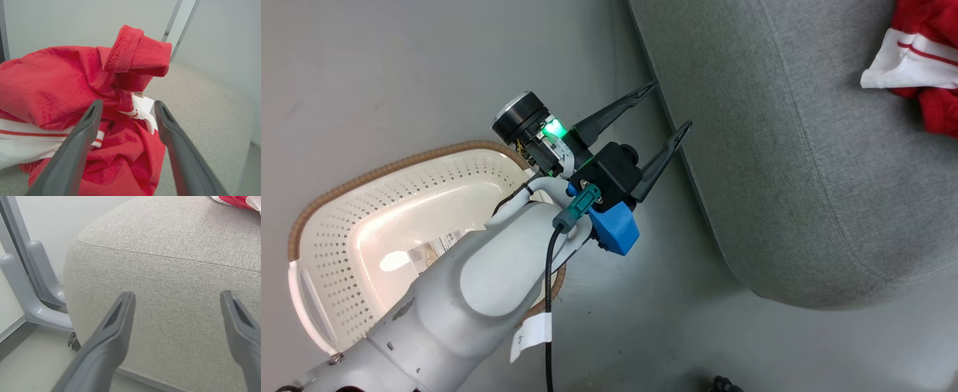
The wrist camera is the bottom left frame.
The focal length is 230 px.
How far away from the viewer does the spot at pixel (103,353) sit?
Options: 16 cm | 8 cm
8 cm
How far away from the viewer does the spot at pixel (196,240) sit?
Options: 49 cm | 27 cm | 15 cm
27 cm
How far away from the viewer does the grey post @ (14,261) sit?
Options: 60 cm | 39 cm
60 cm
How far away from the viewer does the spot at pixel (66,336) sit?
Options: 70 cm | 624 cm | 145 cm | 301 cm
70 cm
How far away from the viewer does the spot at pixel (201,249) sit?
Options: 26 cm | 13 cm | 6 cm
26 cm
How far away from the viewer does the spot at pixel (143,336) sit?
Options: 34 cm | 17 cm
34 cm
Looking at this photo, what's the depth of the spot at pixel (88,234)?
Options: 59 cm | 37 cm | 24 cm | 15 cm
37 cm
